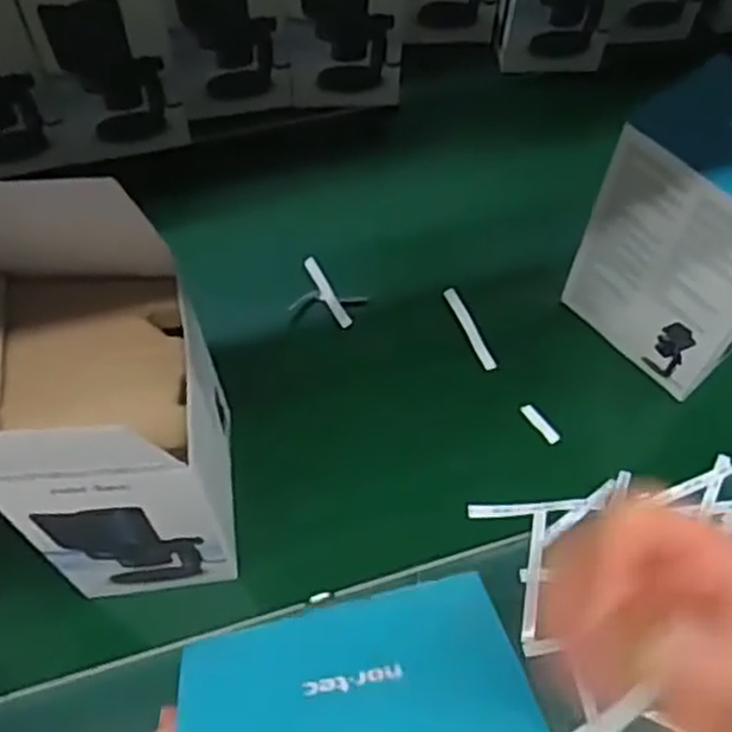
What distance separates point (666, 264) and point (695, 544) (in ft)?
1.380

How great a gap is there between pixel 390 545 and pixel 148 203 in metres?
0.476

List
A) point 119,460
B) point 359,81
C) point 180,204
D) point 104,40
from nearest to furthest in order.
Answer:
point 119,460
point 104,40
point 359,81
point 180,204

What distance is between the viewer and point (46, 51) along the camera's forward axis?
2.391ft

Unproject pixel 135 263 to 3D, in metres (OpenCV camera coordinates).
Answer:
(-0.141, -0.063, 0.517)

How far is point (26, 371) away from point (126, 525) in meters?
0.112

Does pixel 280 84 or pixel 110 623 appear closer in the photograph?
pixel 110 623

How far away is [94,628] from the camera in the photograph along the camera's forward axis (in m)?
0.749

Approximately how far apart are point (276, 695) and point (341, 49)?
669mm

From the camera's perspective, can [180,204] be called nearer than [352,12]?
No

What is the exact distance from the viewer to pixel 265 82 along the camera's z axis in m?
0.861

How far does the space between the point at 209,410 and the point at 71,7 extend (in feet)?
1.235

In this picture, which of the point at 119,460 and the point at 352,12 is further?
the point at 352,12

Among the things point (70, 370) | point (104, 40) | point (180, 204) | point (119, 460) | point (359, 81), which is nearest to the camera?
point (119, 460)

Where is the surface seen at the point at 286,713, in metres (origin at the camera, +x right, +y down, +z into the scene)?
(-0.033, 0.144, 0.341)

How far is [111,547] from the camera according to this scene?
0.557 metres

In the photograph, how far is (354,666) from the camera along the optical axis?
36.2 cm

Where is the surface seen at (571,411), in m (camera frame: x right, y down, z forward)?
(0.207, 0.046, 0.812)

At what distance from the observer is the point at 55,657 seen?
74.5cm

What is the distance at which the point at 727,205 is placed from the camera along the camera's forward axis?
556 millimetres

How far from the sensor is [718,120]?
58.8 cm

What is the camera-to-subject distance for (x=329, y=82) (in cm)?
86.3

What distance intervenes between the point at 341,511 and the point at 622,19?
61.5 cm
